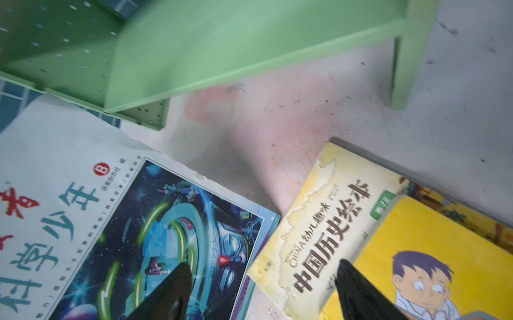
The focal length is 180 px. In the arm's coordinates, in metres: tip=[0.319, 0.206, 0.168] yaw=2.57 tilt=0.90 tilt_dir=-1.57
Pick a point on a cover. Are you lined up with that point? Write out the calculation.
Cover: pixel (350, 189)
Going straight down, the gripper lands at: (330, 238)
Offset right in the picture ≈ 0.028 m
Offset up in the picture ≈ 0.053 m
Picture right, in the arm's axes = (cos(yaw), sin(yaw)) = (cos(2.57), sin(2.57)) = (-0.841, 0.541)
Picture up, in the arm's axes = (-sin(yaw), cos(yaw)) = (-0.541, -0.841)
Move = offset right × picture right + offset up × picture up = 0.028 × (-0.841, 0.541) + 0.053 × (-0.541, -0.841) = (-0.052, -0.029) m
Goal = tip + move = (0.319, 0.206) + (-0.052, -0.029) = (0.267, 0.177) m
Distance to move = √((-0.052)² + (-0.029)²) = 0.060 m
Lined up (within 0.02 m)? 0.060 ≥ 0.02, so no
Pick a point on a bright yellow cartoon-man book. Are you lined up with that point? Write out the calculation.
Bright yellow cartoon-man book: pixel (442, 274)
Going straight down, the gripper lands at: (330, 238)
Offset right in the picture ≈ 0.092 m
Offset up in the picture ≈ -0.018 m
Picture right, in the arm's axes = (cos(yaw), sin(yaw)) = (cos(2.57), sin(2.57)) = (-0.841, 0.541)
Picture up, in the arm's axes = (-sin(yaw), cos(yaw)) = (-0.541, -0.841)
Move = offset right × picture right + offset up × picture up = 0.092 × (-0.841, 0.541) + (-0.018) × (-0.541, -0.841) = (-0.068, 0.065) m
Goal = tip + move = (0.319, 0.206) + (-0.068, 0.065) = (0.251, 0.271) m
Distance to move = √((-0.068)² + 0.065²) = 0.094 m
Lined up (within 0.02 m)? 0.094 ≥ 0.02, so no
